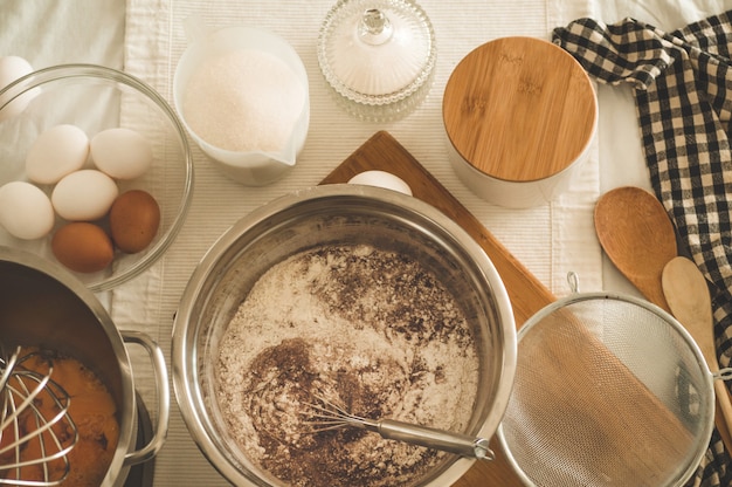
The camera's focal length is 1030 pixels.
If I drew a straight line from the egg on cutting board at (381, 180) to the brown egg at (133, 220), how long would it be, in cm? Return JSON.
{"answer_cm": 21.6}
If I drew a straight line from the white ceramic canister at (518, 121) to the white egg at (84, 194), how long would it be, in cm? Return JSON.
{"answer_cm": 37.5}
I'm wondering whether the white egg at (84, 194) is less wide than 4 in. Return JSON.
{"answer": true}
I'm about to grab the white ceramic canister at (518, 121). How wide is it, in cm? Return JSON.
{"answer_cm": 13.2}
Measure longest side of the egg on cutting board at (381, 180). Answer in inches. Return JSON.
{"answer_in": 2.1}
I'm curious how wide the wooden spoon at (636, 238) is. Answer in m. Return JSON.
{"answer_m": 0.066}
